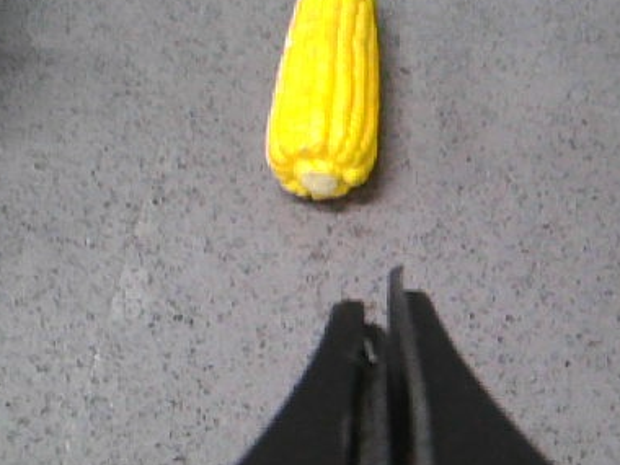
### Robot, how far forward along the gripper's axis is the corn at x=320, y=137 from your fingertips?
Something like 0.230 m.

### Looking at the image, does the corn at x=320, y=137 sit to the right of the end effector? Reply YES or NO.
NO

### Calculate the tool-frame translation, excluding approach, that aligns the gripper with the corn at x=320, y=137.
Move the gripper 0.026 m left and 0.051 m down.

